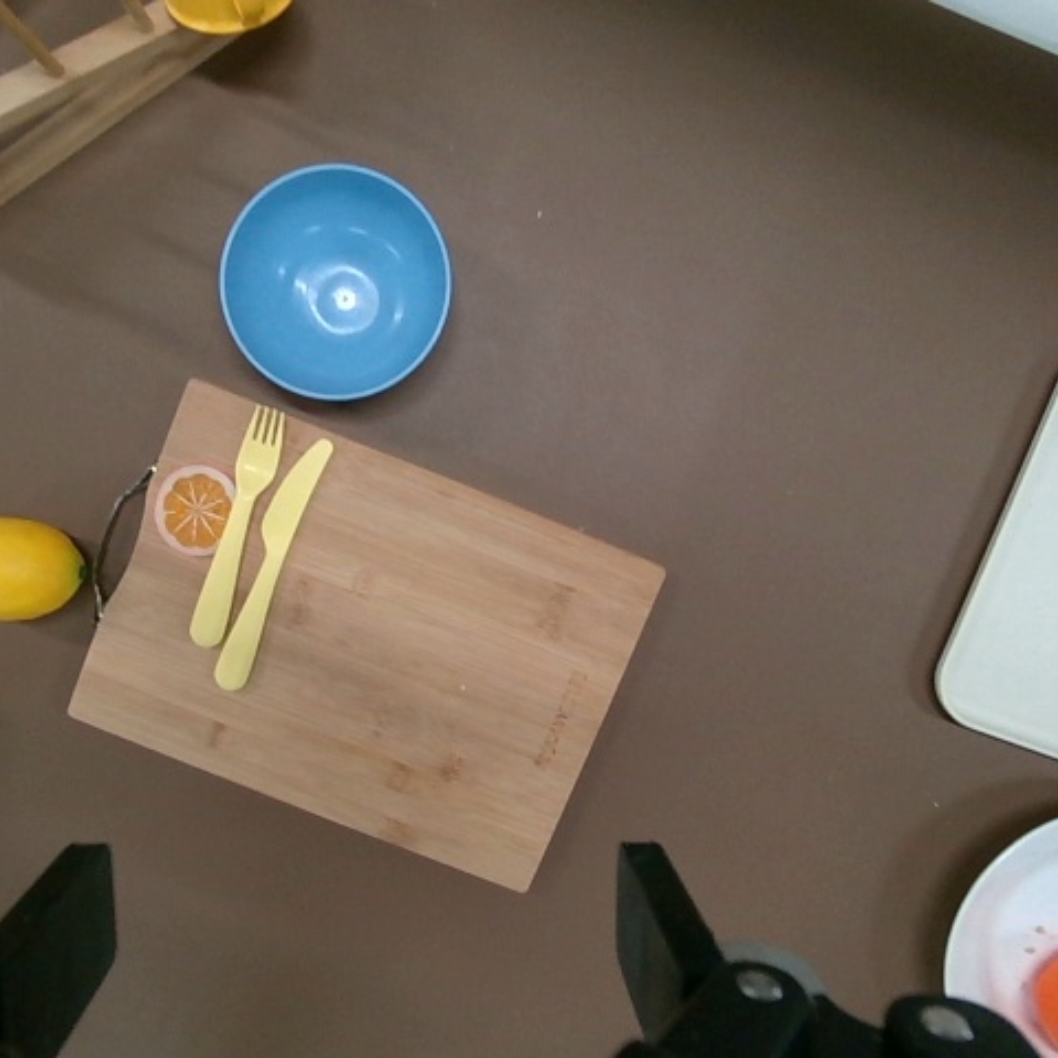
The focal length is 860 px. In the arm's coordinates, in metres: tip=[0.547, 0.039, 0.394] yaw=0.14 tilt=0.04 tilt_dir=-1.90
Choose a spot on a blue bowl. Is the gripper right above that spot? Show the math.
Blue bowl: at (333, 274)
Where the gripper would land: (418, 559)
Offset right in the picture ≈ -0.049 m
Offset up in the picture ≈ 0.180 m
Picture right, in the arm's axes = (cos(yaw), sin(yaw)) = (cos(0.14), sin(0.14)) = (0.990, 0.140)
Picture up, in the arm's axes = (-sin(yaw), cos(yaw)) = (-0.140, 0.990)
Move = offset right · picture right + offset up · picture up = -0.049 · (0.990, 0.140) + 0.180 · (-0.140, 0.990) = (-0.074, 0.171) m
Goal = tip + move = (0.547, 0.039) + (-0.074, 0.171) = (0.473, 0.210) m
Distance to move = √((-0.074)² + 0.171²) = 0.186 m
Lined up (within 0.02 m)? 0.186 ≥ 0.02, so no
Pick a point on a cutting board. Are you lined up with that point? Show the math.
Cutting board: at (450, 638)
Where the gripper would land: (418, 559)
Offset right in the picture ≈ 0.020 m
Offset up in the picture ≈ -0.051 m
Picture right, in the arm's axes = (cos(yaw), sin(yaw)) = (cos(0.14), sin(0.14)) = (0.990, 0.140)
Picture up, in the arm's axes = (-sin(yaw), cos(yaw)) = (-0.140, 0.990)
Move = offset right · picture right + offset up · picture up = 0.020 · (0.990, 0.140) + (-0.051) · (-0.140, 0.990) = (0.027, -0.048) m
Goal = tip + move = (0.547, 0.039) + (0.027, -0.048) = (0.574, -0.009) m
Distance to move = √(0.027² + (-0.048)²) = 0.055 m
Lined up (within 0.02 m)? 0.055 ≥ 0.02, so no
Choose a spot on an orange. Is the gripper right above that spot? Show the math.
Orange: at (197, 494)
Where the gripper would land: (418, 559)
Offset right in the picture ≈ -0.139 m
Offset up in the picture ≈ 0.044 m
Picture right, in the arm's axes = (cos(yaw), sin(yaw)) = (cos(0.14), sin(0.14)) = (0.990, 0.140)
Picture up, in the arm's axes = (-sin(yaw), cos(yaw)) = (-0.140, 0.990)
Move = offset right · picture right + offset up · picture up = -0.139 · (0.990, 0.140) + 0.044 · (-0.140, 0.990) = (-0.144, 0.024) m
Goal = tip + move = (0.547, 0.039) + (-0.144, 0.024) = (0.403, 0.063) m
Distance to move = √((-0.144)² + 0.024²) = 0.146 m
Lined up (within 0.02 m)? 0.146 ≥ 0.02, so no
